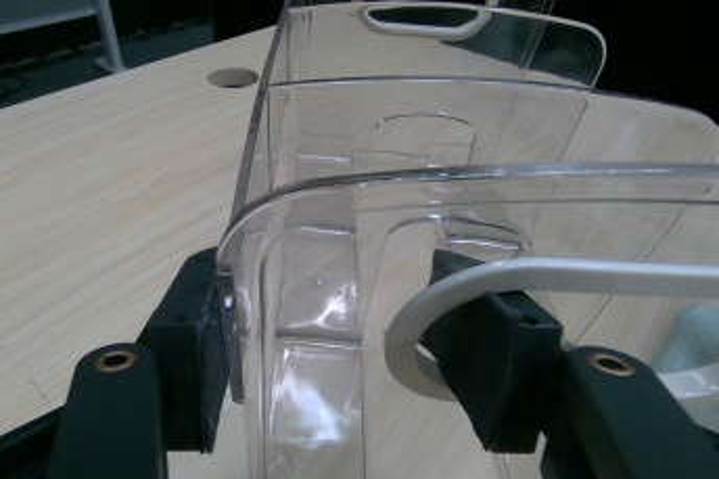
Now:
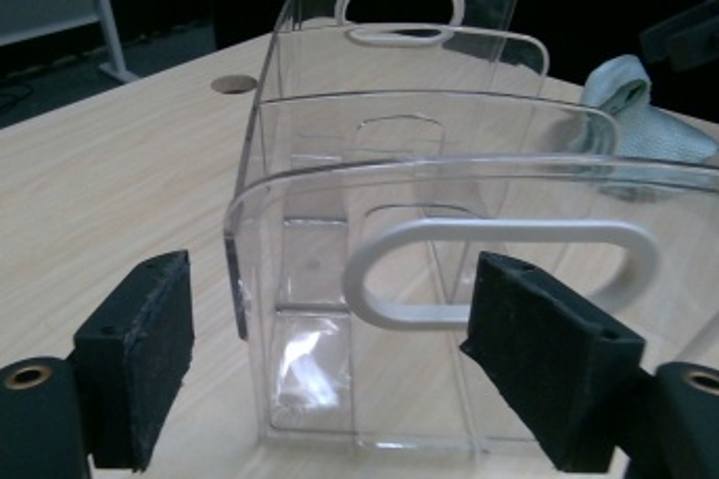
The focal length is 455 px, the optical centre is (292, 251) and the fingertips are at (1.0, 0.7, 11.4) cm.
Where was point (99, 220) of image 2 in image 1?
[74, 223]
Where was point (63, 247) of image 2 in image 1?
[30, 254]
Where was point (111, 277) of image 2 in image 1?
[84, 290]
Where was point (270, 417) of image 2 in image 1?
out of view
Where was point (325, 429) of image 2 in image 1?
out of view
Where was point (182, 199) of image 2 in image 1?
[170, 202]
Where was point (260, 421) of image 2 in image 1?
out of view
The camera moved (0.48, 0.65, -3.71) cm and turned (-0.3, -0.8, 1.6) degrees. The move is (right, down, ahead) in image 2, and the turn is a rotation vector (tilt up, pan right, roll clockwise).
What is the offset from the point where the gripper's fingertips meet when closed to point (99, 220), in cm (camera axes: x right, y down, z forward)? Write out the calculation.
In image 1: (74, 223)
Lens distortion: small
With the camera's turn undone = (74, 223) rotated by (0.3, 0.8, -1.6) degrees = (81, 227)
Disparity in x = 81 - 99 = -18 px
Pixels from centre = 81 - 292 = -211 px
Depth = (focal length × move right - pixels from centre × move ahead) / disparity = (455 × 0.48 - (-211) × (-3.71)) / (-18) = (218.4 - 782.81) / (-18) = -564.41 / (-18) = 31.4 cm
Right of the camera = (x - centre x) × depth / focal length = (99 - 292) × 31.4 / 455 = -13.3 cm
Down from the camera = (y - centre y) × depth / focal length = (220 - 251) × 31.4 / 455 = -2.1 cm
From the fingertips = (right, down, depth) - fingertips = (-13.3, -2.1, 31.4) - (1.0, 0.7, 11.4) = (-14.3, -2.8, 20.0) cm
Between the fingers? no
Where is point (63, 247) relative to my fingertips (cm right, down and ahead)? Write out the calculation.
In image 1: (30, 254)
Lens distortion: small
With the camera's turn undone = (30, 254) rotated by (0.3, 0.8, -1.6) degrees = (39, 259)
Disparity in x = 39 - 63 = -24 px
Pixels from centre = 39 - 292 = -253 px
Depth = (focal length × move right - pixels from centre × move ahead) / disparity = (455 × 0.48 - (-253) × (-3.71)) / (-24) = (218.4 - 938.63) / (-24) = -720.23 / (-24) = 30.0 cm
Right of the camera = (x - centre x) × depth / focal length = (63 - 292) × 30.0 / 455 = -15.1 cm
Down from the camera = (y - centre y) × depth / focal length = (247 - 251) × 30.0 / 455 = -0.3 cm
From the fingertips = (right, down, depth) - fingertips = (-15.1, -0.3, 30.0) - (1.0, 0.7, 11.4) = (-16.1, -1.0, 18.6) cm
Between the fingers? no
